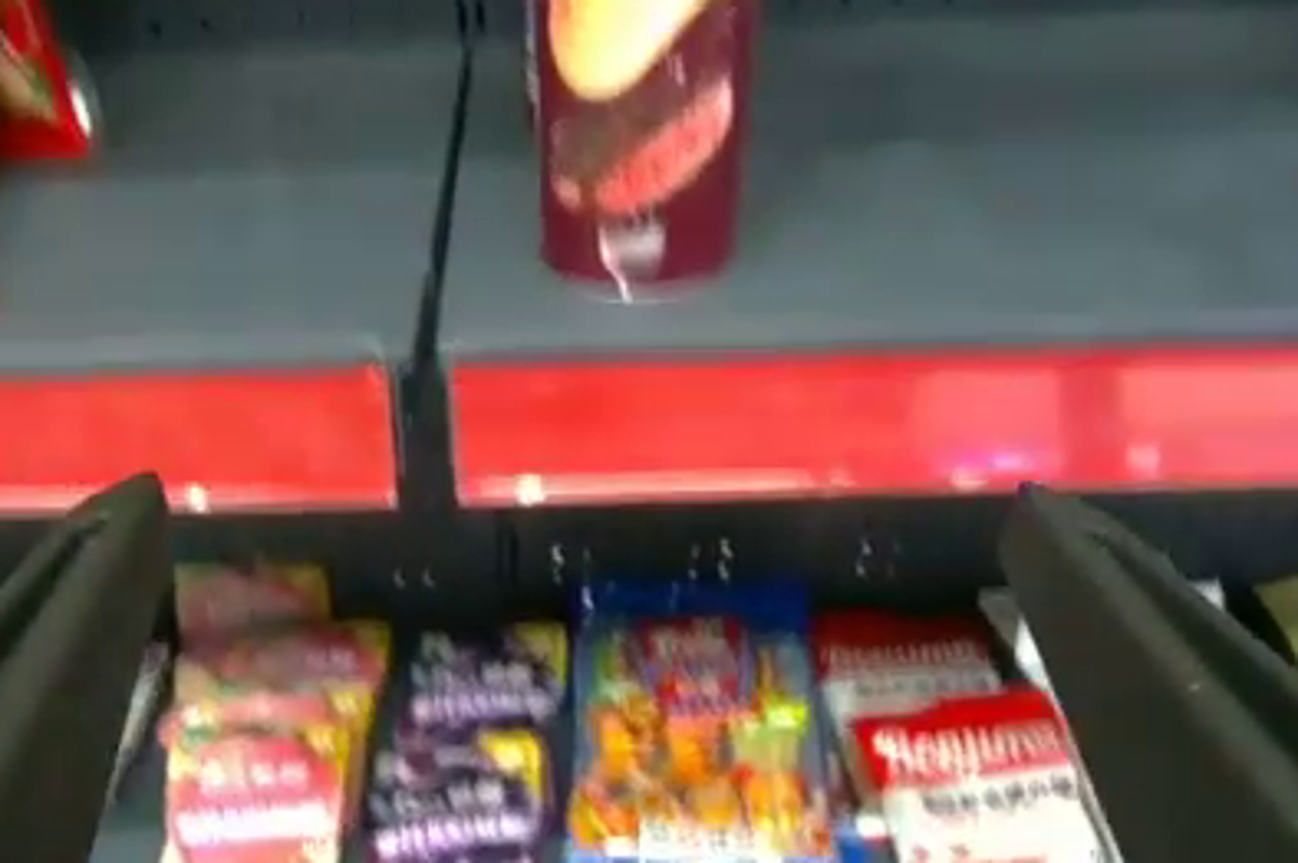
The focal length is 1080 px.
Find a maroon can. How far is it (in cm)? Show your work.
Pixel: (640, 18)
Opposite edges: (538, 125), (742, 125)
Size in the image = 742 - 538 = 204 px
True size ≈ 6.0 cm
Distance from the camera = focal length × true size / size in the image = 1080 × 6.0 / 204 = 31.8 cm
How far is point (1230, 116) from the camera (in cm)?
42.8
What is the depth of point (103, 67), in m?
0.538
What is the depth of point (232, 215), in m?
0.409
